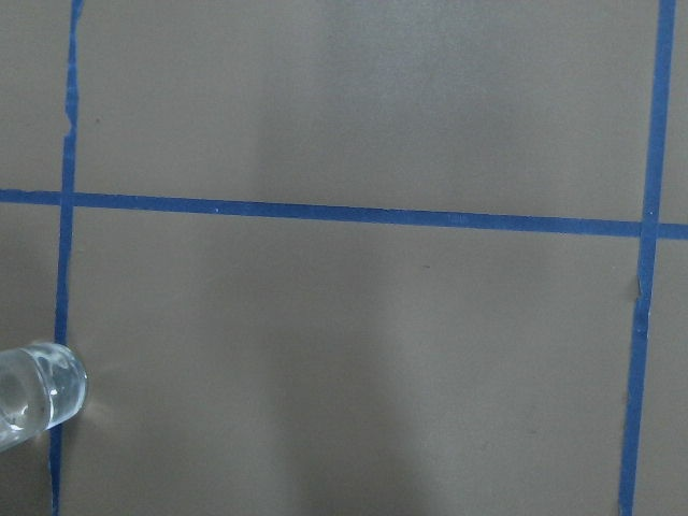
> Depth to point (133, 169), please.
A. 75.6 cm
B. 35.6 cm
B. 35.6 cm
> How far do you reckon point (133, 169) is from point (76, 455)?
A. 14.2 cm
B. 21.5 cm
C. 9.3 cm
B. 21.5 cm
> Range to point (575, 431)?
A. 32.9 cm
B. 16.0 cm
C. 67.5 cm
A. 32.9 cm
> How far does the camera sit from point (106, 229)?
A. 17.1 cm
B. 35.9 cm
B. 35.9 cm
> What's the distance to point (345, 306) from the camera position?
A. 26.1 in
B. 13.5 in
B. 13.5 in
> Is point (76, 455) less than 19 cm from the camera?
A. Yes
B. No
B. No
